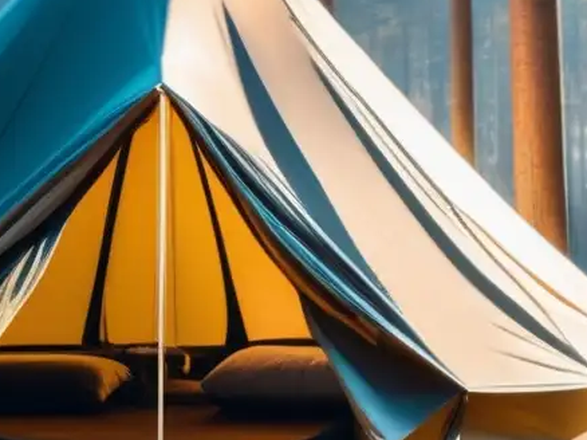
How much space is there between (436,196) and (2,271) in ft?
6.78

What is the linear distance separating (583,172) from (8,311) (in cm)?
2998

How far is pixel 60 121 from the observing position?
15.3 feet

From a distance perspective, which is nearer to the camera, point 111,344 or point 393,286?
point 393,286

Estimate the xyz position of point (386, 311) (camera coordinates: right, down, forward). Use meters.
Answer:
(0.36, 0.35, 4.34)

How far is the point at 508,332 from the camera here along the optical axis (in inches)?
185

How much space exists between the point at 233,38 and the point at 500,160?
3117 cm

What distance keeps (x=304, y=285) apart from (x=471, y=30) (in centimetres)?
757

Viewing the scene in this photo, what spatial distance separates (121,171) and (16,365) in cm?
169

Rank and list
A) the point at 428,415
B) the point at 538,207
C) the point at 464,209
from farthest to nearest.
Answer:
the point at 538,207 > the point at 464,209 > the point at 428,415

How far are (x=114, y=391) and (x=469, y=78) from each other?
6.05 metres

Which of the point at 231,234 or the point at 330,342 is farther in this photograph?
the point at 231,234

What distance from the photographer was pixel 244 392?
565 cm

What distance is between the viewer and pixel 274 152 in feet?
15.6

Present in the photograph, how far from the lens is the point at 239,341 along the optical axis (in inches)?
292

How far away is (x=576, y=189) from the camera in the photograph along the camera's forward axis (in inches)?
1507

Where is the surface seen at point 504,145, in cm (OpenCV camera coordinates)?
(688, -249, 3664)

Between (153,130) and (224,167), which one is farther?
(153,130)

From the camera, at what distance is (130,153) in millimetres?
6800

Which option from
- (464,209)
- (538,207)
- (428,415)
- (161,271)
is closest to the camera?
(161,271)

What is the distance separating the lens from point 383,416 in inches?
164

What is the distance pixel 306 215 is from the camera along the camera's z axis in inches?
174

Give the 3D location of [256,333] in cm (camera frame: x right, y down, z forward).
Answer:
(-26, 76, 739)
